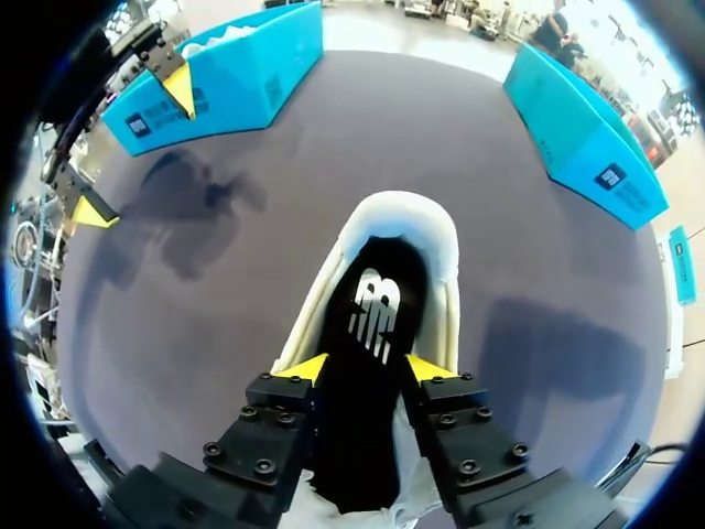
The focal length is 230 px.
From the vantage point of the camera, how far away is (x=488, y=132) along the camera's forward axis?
10.40 inches

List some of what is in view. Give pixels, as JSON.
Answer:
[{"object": "black insole", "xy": [369, 309]}]

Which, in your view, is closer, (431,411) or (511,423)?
(431,411)

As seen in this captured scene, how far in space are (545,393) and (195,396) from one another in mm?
356

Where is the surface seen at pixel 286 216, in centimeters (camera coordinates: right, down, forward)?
(-7.7, -5.2, 20.7)

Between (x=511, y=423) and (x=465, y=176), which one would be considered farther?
(x=465, y=176)

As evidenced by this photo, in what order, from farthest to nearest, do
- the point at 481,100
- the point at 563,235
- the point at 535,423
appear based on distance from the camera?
1. the point at 481,100
2. the point at 563,235
3. the point at 535,423

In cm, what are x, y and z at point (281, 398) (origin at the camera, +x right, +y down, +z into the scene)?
(-3.1, 4.6, 7.1)

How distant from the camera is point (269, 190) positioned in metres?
0.215

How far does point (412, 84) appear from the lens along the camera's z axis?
292 mm

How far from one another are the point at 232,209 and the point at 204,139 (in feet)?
0.566

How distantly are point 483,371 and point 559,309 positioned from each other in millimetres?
124

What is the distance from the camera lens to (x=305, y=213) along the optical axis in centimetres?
20.9

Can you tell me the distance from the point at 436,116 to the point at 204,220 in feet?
1.072

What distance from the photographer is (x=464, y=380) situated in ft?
0.264

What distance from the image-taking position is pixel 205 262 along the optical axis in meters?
0.190

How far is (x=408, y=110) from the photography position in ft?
0.866

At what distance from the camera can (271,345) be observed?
6.83 inches
